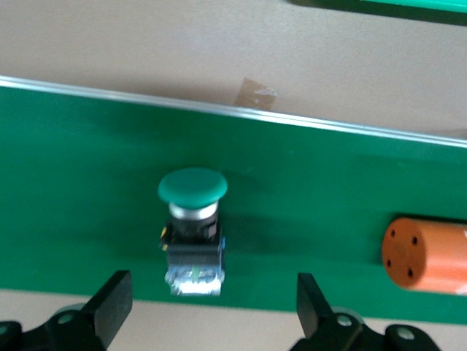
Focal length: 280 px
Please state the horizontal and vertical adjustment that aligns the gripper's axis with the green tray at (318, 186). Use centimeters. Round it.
It's 6cm right and 5cm up in the gripper's frame.
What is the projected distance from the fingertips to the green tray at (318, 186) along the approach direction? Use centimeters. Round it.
That'd be 2cm.
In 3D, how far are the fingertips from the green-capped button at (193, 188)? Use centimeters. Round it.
I estimate 5cm.
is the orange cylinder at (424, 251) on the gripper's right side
yes
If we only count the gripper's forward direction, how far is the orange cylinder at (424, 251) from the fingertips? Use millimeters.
Around 8mm forward.
